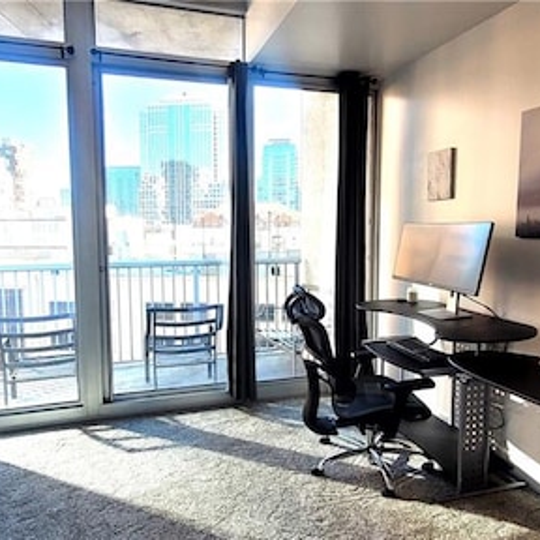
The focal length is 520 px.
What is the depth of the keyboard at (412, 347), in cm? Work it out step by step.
Edges: (386, 340), (445, 358)
True size ≈ 33.1 cm
Apparent size = √((445 - 386)² + (358 - 340)²) = 62 px
Depth = focal length × true size / apparent size = 520 × 33.1 / 62 = 277.6 cm
